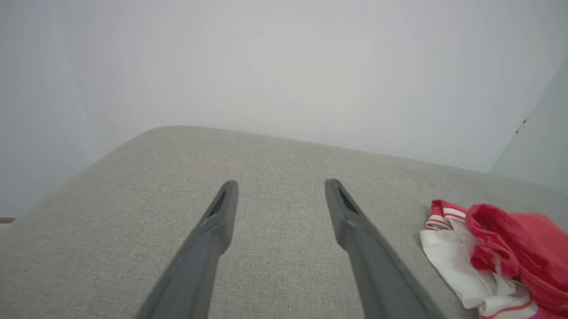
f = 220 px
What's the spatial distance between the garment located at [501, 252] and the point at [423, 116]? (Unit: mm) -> 506mm
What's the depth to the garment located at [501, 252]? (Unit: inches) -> 8in
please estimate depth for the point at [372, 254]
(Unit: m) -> 0.06m
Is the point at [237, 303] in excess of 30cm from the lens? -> No
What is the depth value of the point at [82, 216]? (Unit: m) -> 0.24m
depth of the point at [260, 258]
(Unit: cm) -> 22cm
